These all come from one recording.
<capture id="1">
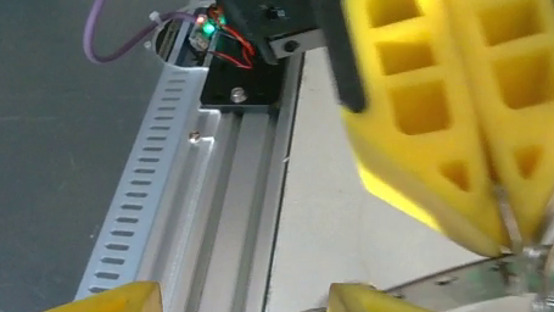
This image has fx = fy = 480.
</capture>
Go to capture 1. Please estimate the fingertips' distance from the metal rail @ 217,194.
26.2 centimetres
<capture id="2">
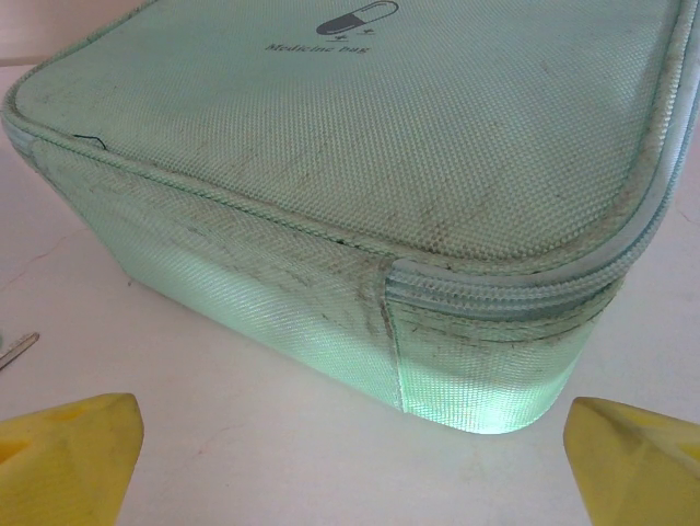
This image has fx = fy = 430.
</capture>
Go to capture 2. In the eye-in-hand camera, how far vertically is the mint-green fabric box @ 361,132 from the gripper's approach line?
Up: 4.9 centimetres
